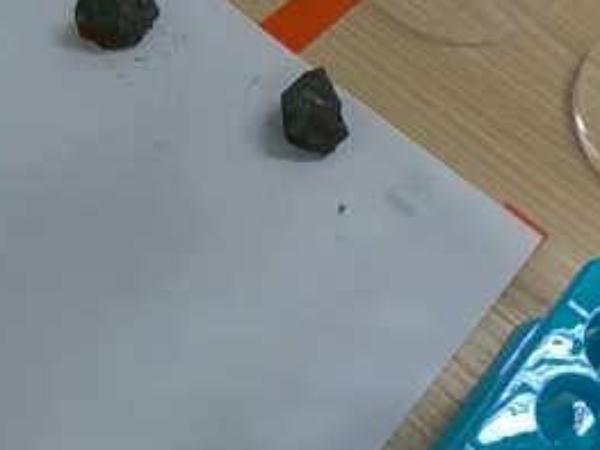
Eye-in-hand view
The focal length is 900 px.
Before I do anything, I need to know how wide the small dark grey mineral chunk at column 313, row 129 is. [inches]
Approximately 0.8 inches

